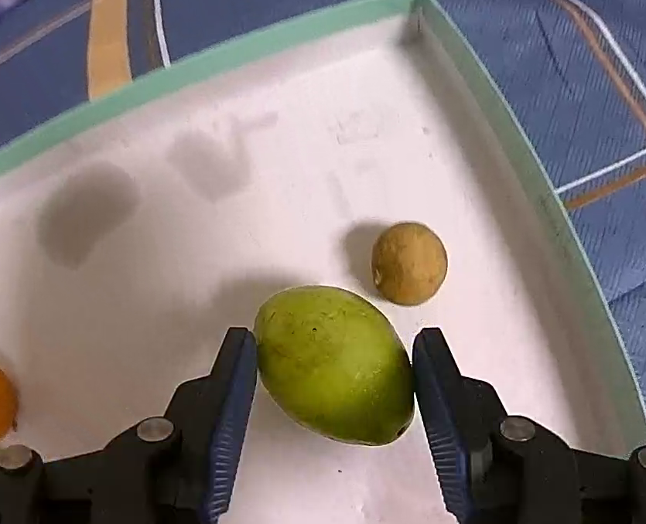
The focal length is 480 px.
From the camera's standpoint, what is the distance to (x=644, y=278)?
0.148 meters

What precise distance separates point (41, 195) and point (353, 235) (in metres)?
0.157

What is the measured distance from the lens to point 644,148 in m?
0.162

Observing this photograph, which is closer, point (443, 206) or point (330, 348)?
point (330, 348)

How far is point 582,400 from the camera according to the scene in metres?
0.139

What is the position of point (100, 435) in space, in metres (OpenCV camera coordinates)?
(-0.088, 0.071, 0.166)

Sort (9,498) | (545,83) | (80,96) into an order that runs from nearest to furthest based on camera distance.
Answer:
(9,498) → (545,83) → (80,96)

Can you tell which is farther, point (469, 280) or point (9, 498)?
point (469, 280)

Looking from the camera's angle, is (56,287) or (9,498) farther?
(56,287)

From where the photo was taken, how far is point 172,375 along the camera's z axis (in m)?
0.169

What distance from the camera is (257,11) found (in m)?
0.214

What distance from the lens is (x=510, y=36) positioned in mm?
186

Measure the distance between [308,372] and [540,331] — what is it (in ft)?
0.286

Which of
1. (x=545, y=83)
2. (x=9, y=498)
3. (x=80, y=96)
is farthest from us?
(x=80, y=96)

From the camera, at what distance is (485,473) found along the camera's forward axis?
0.071 metres

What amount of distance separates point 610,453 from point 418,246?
0.325 ft

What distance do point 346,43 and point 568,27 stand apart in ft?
0.347

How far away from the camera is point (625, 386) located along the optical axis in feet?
0.388

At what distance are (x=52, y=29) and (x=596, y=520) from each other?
354 mm

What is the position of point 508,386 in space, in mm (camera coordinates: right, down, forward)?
(62, 42, 147)

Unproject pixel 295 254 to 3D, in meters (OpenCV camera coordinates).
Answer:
(-0.010, -0.003, 0.175)

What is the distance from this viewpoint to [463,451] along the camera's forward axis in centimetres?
7.3

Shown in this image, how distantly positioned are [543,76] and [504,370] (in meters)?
0.125
